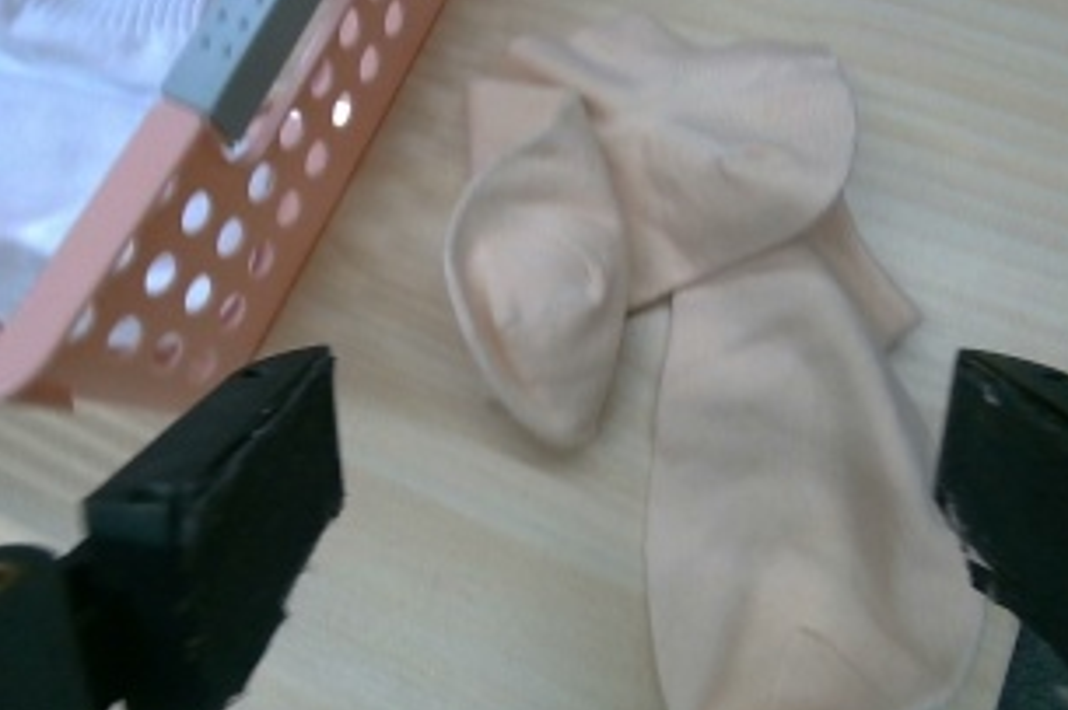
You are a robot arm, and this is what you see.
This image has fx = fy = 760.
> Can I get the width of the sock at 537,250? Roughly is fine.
5 centimeters
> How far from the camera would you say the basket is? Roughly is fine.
16 centimeters
